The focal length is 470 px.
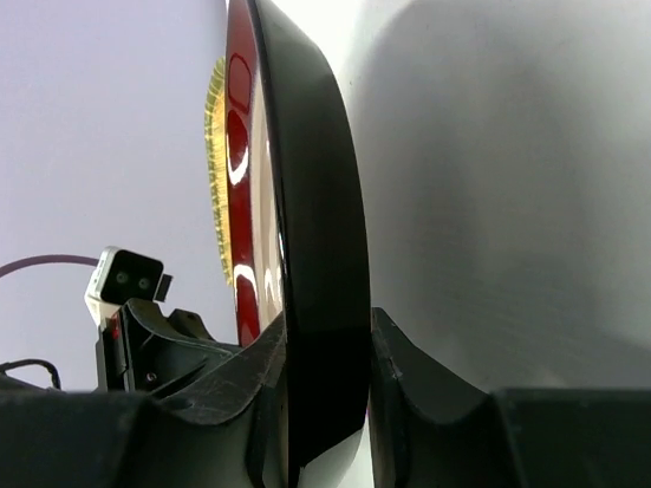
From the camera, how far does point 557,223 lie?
0.423 ft

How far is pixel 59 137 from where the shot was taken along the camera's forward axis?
2.064 ft

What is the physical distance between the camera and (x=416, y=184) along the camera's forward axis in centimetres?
20.3

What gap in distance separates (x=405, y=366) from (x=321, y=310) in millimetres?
24

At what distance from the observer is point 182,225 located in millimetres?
687

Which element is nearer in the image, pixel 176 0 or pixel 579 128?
pixel 579 128

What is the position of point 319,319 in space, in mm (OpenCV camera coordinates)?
(-1, 17, 105)

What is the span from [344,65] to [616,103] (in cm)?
18.2

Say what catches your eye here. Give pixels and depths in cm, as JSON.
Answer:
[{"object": "plate", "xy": [313, 266], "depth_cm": 10.6}]

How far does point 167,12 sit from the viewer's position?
2.152 feet

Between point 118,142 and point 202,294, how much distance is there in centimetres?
24.7

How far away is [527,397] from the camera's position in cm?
3.3

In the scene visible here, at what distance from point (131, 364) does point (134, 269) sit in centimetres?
9.0

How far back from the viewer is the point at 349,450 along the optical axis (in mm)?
118

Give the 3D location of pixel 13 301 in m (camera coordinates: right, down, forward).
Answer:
(-0.423, 0.079, 0.630)

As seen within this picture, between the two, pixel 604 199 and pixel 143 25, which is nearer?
pixel 604 199

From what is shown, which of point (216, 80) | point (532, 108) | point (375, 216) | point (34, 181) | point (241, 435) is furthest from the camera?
point (34, 181)

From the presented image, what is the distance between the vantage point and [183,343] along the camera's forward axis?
281mm
